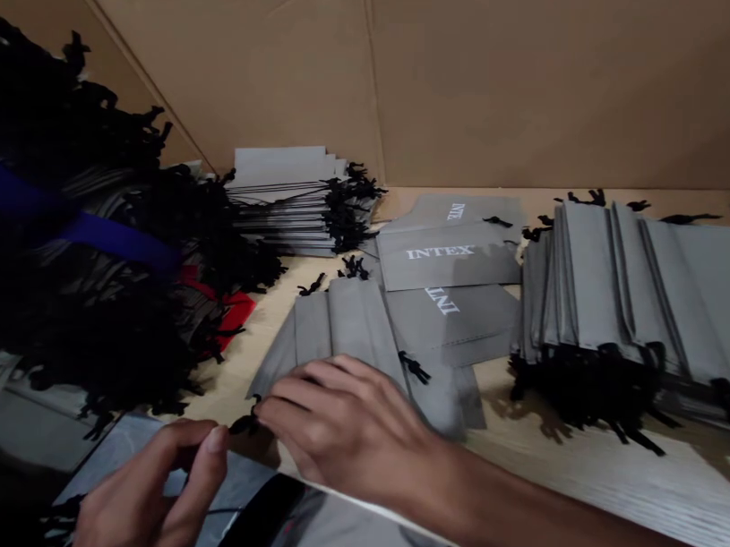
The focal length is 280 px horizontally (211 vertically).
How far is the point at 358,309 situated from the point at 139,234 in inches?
9.11

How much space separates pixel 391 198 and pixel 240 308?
1.301ft

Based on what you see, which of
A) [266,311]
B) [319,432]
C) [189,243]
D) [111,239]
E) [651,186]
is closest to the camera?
[319,432]

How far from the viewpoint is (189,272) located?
0.301m

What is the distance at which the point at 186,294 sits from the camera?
11.85 inches

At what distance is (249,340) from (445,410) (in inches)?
9.07

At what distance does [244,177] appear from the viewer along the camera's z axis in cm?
48.1

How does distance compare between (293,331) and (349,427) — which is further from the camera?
(293,331)

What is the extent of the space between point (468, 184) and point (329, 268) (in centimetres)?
36.4

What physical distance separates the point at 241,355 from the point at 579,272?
1.121 feet

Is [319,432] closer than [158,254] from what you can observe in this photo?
Yes

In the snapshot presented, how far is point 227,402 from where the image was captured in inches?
11.56

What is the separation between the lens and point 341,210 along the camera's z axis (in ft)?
1.278

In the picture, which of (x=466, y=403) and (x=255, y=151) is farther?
(x=255, y=151)

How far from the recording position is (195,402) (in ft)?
0.967

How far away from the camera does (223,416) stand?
28.4 cm

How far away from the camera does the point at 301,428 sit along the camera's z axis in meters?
0.185

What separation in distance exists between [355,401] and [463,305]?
7.50 inches

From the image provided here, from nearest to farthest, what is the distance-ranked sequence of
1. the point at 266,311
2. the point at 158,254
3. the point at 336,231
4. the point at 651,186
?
the point at 158,254
the point at 266,311
the point at 336,231
the point at 651,186

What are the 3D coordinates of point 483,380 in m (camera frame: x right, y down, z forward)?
(0.107, 0.129, 0.275)

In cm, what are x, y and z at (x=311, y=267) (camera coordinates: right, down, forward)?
(-8.3, -1.4, 43.1)

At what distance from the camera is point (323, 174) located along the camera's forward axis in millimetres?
487

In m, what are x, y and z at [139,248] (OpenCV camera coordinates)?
(-0.202, -0.030, 0.239)
